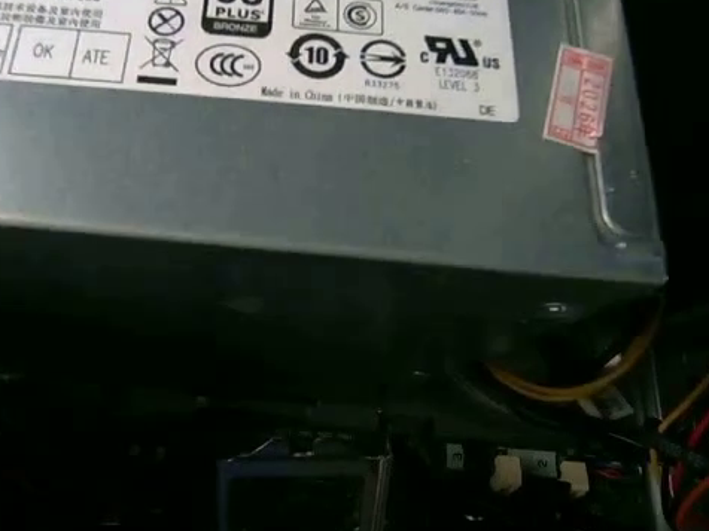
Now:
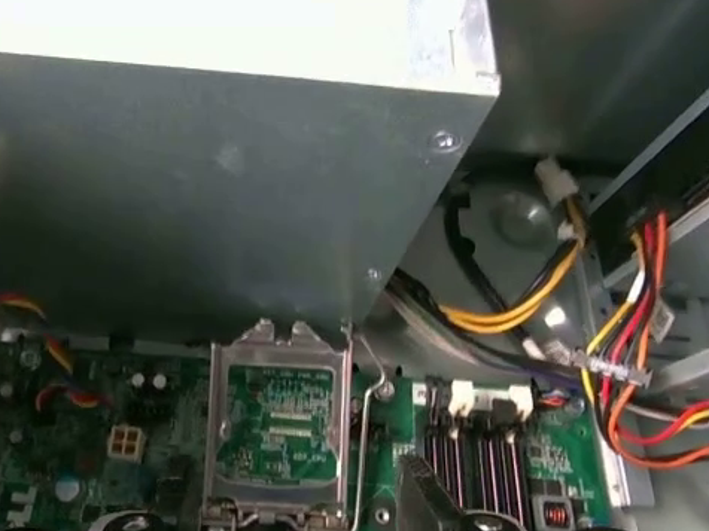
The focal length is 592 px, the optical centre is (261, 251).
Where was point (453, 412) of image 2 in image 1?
[495, 488]
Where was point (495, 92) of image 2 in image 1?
[656, 280]
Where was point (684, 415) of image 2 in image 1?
out of view
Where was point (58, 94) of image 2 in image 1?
out of view
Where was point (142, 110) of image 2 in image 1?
[118, 267]
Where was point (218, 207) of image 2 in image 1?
[227, 330]
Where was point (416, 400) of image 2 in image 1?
[450, 465]
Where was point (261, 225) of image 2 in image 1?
[283, 343]
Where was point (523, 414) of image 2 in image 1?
[576, 493]
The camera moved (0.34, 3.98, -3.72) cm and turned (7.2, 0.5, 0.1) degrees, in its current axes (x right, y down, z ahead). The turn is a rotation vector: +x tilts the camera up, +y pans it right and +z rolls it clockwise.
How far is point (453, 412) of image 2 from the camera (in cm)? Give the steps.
Same point in image 1: (495, 488)
Lens distortion: small
Without the rotation = (495, 488) rotated by (-7.2, -0.5, -0.1) degrees = (504, 578)
Shift in y = 578 - 412 = 166 px
Pixels from centre = 578 - 251 = 327 px
Depth = (focal length · move down - pixels from centre · move ahead) / shift = (592 · 3.98 - 327 · (-3.72)) / 166 = (2356.16 - (-1216.44)) / 166 = 3572.6 / 166 = 21.5 cm
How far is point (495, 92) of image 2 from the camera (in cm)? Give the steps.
Same point in image 1: (656, 280)
Lens distortion: small
Without the rotation = (656, 280) rotated by (-7.2, -0.5, -0.1) degrees = (654, 354)
Shift in y = 354 - 92 = 262 px
Pixels from centre = 354 - 251 = 103 px
Depth = (focal length · move down - pixels from centre · move ahead) / shift = (592 · 3.98 - 103 · (-3.72)) / 262 = (2356.16 - (-383.16)) / 262 = 2739.32 / 262 = 10.5 cm
